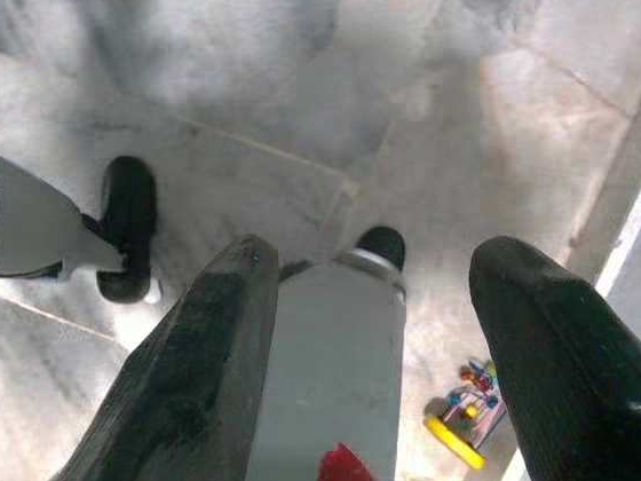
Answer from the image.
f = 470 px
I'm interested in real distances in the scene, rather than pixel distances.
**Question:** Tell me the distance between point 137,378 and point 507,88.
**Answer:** 64.2 centimetres.

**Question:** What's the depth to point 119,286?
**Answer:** 62.7 centimetres.

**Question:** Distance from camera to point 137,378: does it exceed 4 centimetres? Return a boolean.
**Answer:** True

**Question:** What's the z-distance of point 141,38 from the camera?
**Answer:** 61.9 centimetres.

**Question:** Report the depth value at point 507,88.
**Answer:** 60.1 centimetres.

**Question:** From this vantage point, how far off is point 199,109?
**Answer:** 62.5 centimetres.

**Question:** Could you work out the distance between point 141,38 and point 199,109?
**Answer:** 12.1 centimetres.

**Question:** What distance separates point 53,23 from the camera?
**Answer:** 62.2 centimetres.

